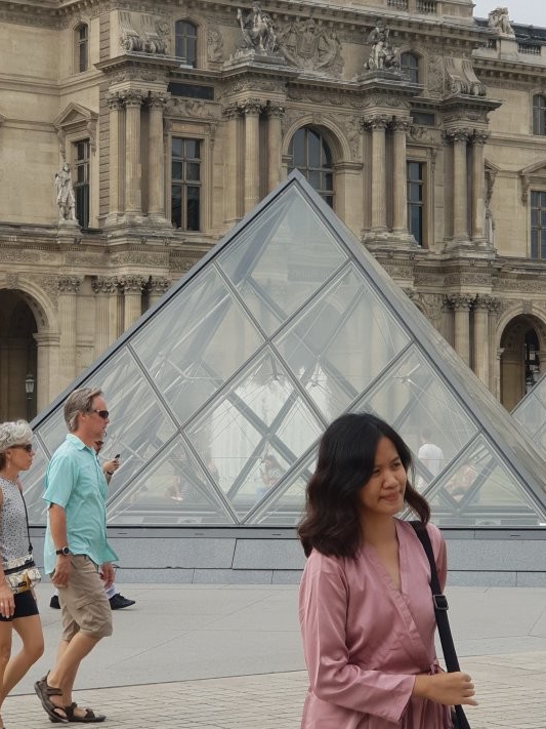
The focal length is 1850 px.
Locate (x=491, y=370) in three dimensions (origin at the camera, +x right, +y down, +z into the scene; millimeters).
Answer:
(7039, 199, 59679)

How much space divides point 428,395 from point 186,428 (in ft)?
8.52

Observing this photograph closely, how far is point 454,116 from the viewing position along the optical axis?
2352 inches

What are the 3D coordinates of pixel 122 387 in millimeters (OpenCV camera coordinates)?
(-1658, 246, 20464)

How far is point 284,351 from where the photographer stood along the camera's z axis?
20066 millimetres

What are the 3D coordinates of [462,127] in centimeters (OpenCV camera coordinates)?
(615, -767, 5965)

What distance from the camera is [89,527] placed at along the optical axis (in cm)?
1103

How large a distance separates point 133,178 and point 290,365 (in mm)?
33455

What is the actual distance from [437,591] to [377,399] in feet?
47.7

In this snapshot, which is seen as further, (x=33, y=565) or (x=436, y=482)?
(x=436, y=482)

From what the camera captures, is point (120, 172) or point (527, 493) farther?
point (120, 172)

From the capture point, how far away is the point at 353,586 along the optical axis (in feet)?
16.8

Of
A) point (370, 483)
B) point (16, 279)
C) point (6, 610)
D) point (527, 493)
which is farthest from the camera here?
point (16, 279)

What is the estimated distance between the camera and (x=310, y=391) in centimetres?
1975

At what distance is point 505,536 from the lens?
61.6 ft

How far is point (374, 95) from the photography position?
186ft

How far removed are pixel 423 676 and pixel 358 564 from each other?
0.35m

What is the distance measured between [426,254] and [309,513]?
54138mm

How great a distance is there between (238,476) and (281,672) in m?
7.10

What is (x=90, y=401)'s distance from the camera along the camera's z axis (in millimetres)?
11063

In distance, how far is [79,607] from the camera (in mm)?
10794

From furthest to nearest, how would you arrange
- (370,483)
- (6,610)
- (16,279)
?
(16,279) > (6,610) > (370,483)

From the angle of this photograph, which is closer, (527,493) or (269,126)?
(527,493)
